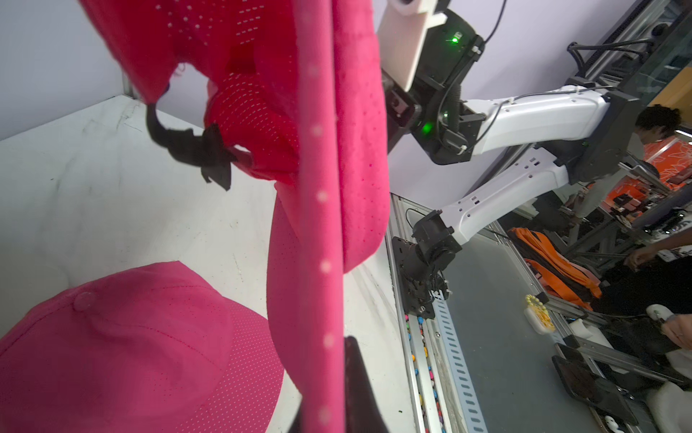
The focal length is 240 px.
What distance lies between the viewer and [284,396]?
30.9 centimetres

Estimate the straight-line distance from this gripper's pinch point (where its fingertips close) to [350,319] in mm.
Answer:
353

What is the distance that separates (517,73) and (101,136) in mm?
935

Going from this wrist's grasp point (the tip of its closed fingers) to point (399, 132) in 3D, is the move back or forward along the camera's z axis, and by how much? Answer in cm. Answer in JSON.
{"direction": "forward", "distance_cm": 13.1}

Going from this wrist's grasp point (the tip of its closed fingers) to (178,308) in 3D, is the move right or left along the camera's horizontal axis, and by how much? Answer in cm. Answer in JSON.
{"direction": "left", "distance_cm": 18.5}

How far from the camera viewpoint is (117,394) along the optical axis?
208 millimetres

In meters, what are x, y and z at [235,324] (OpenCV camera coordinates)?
(-0.148, 0.146, 0.339)

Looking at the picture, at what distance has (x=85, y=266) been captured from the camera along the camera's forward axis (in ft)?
1.03

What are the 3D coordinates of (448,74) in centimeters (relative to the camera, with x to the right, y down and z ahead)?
(11.8, -14.1, 26.4)

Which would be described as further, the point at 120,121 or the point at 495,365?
the point at 120,121

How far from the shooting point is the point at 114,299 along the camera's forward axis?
24.2cm

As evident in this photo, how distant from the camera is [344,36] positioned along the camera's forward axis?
0.216ft

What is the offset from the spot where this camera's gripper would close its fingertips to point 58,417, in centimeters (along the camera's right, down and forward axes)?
(-22.0, 9.9, 9.3)

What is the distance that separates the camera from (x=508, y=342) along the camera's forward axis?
550mm

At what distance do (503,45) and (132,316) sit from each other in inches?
32.18

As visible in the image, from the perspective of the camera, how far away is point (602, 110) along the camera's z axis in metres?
0.34

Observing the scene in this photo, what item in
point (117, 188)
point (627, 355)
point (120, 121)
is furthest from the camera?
point (627, 355)

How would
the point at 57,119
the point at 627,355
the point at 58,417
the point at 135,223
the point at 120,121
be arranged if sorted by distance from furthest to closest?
the point at 627,355, the point at 120,121, the point at 57,119, the point at 135,223, the point at 58,417

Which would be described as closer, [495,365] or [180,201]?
[180,201]

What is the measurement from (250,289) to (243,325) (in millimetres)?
55

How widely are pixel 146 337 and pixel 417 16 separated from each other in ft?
1.16

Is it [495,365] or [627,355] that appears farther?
[627,355]

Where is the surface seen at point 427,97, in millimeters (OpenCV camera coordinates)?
(102, -126, 282)

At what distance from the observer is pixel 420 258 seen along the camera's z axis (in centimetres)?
51.7

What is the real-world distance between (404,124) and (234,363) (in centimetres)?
33.0

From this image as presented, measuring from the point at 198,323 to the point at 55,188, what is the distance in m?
0.32

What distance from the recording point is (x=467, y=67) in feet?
0.86
